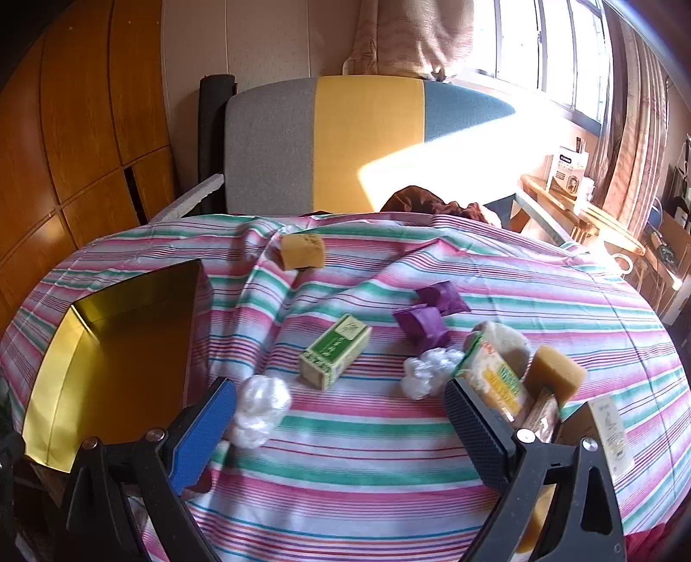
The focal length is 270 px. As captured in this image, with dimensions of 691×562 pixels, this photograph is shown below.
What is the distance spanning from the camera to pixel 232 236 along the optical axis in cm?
45.8

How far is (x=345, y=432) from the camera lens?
205 mm

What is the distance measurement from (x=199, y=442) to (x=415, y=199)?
657 mm

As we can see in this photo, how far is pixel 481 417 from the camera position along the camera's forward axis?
81 millimetres

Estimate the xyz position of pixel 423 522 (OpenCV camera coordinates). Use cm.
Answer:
(6.4, 16.6, 14.2)

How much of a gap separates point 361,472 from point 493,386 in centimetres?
13.1

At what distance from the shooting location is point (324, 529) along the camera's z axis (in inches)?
5.53

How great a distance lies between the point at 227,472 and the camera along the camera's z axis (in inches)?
6.78

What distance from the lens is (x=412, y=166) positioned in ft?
2.622

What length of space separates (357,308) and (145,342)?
27.7 centimetres

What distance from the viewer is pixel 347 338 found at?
0.797 feet

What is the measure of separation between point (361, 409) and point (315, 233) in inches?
11.35

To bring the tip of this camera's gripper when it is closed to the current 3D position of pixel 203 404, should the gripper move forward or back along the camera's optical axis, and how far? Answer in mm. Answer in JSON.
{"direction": "back", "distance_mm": 39}

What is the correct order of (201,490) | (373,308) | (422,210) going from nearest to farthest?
1. (201,490)
2. (373,308)
3. (422,210)

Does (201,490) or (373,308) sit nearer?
(201,490)

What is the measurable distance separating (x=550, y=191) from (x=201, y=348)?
1.290 m

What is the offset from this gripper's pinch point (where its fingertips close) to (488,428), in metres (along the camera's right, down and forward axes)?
(0.051, 0.007, -0.055)

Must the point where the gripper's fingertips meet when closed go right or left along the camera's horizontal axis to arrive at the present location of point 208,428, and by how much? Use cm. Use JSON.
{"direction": "left", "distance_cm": 5.2}

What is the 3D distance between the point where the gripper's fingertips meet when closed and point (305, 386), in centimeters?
11.9

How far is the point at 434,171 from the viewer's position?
2.612 ft

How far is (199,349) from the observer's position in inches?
9.13

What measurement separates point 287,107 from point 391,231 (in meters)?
0.729

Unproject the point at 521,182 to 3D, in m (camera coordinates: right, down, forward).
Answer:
(0.852, -0.564, 0.940)

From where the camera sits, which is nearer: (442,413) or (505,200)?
(442,413)

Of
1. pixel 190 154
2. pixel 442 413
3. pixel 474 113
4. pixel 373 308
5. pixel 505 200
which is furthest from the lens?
pixel 190 154

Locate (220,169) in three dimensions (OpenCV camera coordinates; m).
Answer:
(-0.509, -0.566, 0.946)

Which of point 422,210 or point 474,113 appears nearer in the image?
point 422,210
